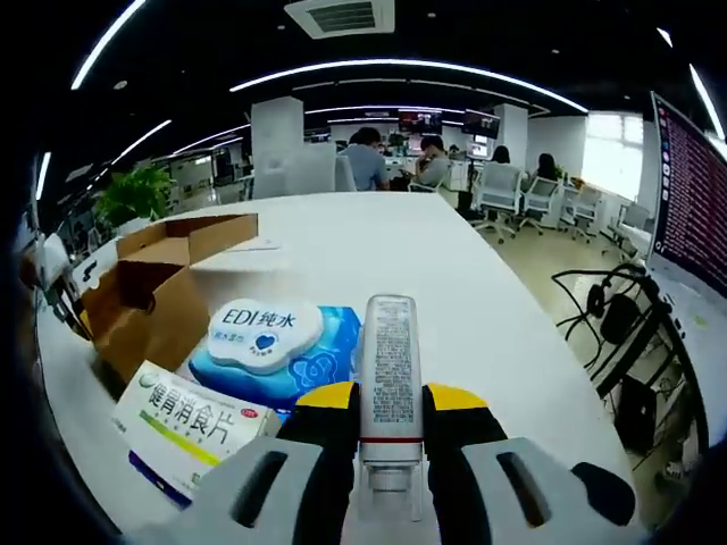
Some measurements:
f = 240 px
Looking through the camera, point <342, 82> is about 3.60m away.
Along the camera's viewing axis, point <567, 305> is 1.43m out.
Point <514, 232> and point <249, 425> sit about 3.13m from each other.
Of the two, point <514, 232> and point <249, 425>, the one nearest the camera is point <249, 425>.
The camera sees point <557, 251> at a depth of 2.31m.
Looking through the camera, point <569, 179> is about 2.85m away.
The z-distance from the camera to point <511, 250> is 2.28m.
